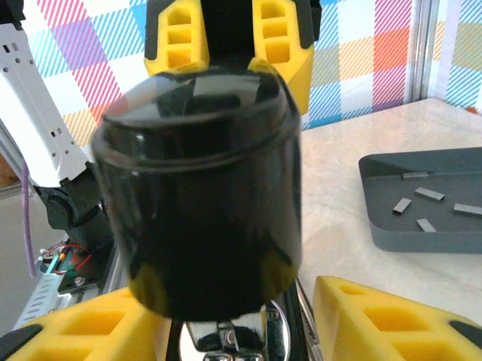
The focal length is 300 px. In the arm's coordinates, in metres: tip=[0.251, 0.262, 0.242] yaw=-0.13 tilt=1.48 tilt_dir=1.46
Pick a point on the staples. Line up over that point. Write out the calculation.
Staples: at (431, 193)
Where the gripper would land: below the picture
Error right in the picture ≈ 0.243 m
Error up in the picture ≈ 0.294 m
Picture right, in the arm's axes = (cos(yaw), sin(yaw)) = (cos(-0.13), sin(-0.13)) = (0.992, -0.130)
Picture up, in the arm's axes = (-sin(yaw), cos(yaw)) = (0.130, 0.992)
Move = error right × picture right + error up × picture up = 0.243 × (0.992, -0.130) + 0.294 × (0.130, 0.992) = (0.279, 0.260) m
Goal = tip + move = (0.251, 0.262) + (0.279, 0.260) = (0.530, 0.522) m
Length of the move = √(0.279² + 0.260²) = 0.381 m
Lined up already (within 0.02 m)? 0.381 ≥ 0.02, so no
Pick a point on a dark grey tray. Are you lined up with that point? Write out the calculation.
Dark grey tray: at (391, 241)
Where the gripper would land: below the picture
Error right in the picture ≈ 0.148 m
Error up in the picture ≈ 0.205 m
Picture right, in the arm's axes = (cos(yaw), sin(yaw)) = (cos(-0.13), sin(-0.13)) = (0.992, -0.130)
Picture up, in the arm's axes = (-sin(yaw), cos(yaw)) = (0.130, 0.992)
Move = error right × picture right + error up × picture up = 0.148 × (0.992, -0.130) + 0.205 × (0.130, 0.992) = (0.173, 0.184) m
Goal = tip + move = (0.251, 0.262) + (0.173, 0.184) = (0.424, 0.446) m
Length of the move = √(0.173² + 0.184²) = 0.253 m
Lined up (within 0.02 m)? 0.253 ≥ 0.02, so no
